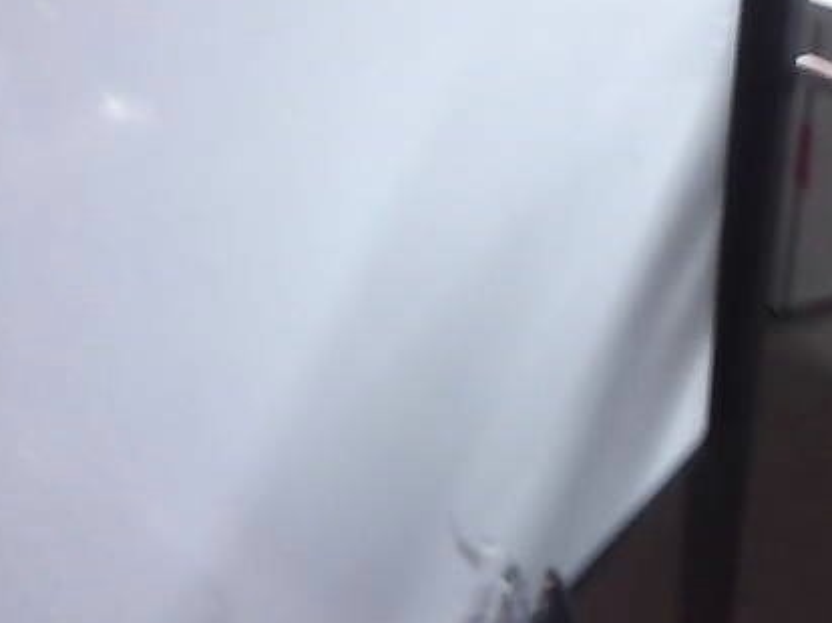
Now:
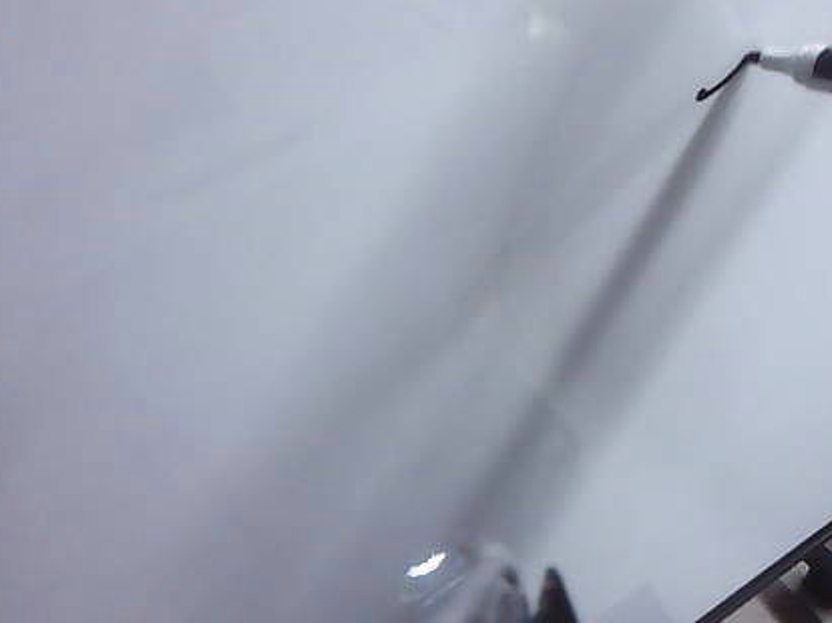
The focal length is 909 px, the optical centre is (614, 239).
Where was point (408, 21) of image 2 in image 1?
out of view
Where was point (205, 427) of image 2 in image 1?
out of view
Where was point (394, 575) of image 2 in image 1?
out of view
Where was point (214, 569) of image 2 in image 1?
out of view
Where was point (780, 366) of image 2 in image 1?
[385, 489]
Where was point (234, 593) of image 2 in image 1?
out of view
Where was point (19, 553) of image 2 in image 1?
out of view
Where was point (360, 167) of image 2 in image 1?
out of view
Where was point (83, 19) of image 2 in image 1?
out of view
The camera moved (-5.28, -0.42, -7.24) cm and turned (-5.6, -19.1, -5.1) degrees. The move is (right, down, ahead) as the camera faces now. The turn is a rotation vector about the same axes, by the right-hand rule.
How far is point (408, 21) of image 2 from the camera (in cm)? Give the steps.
In image 1: out of view, so can't triangulate
Depth ≈ 23.8 cm
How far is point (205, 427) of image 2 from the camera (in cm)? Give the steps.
In image 1: out of view, so can't triangulate
Depth ≈ 26.3 cm
